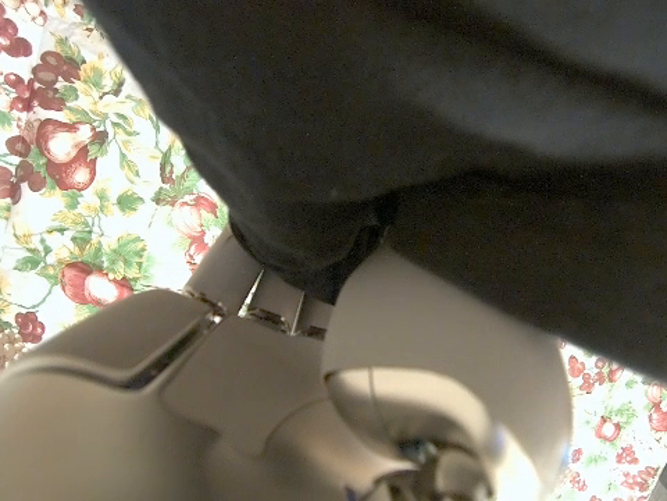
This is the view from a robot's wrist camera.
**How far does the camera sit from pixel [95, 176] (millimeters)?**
Pixel [95, 176] sits about 460 mm away.

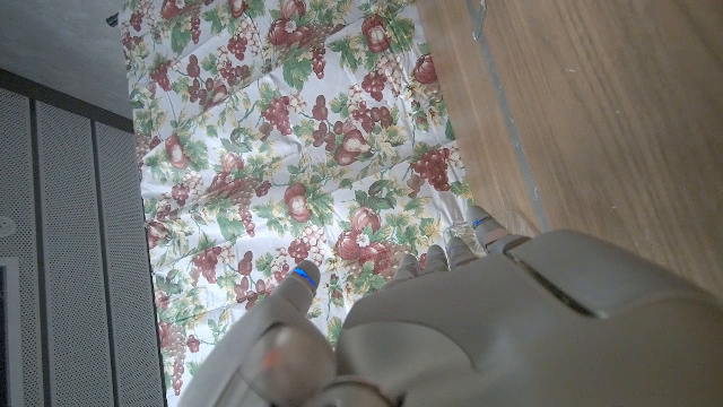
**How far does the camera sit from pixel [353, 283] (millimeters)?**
Pixel [353, 283] sits about 549 mm away.

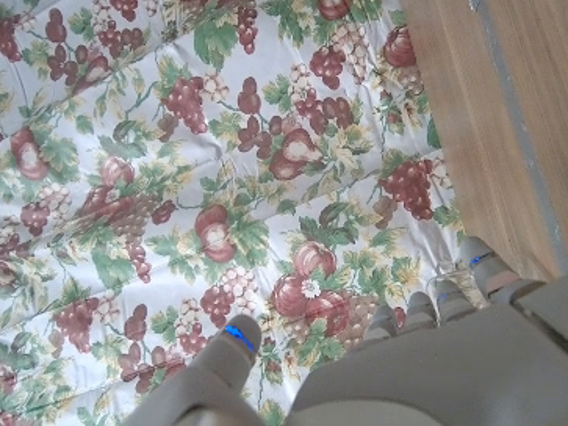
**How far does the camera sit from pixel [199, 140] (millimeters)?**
Pixel [199, 140] sits about 654 mm away.

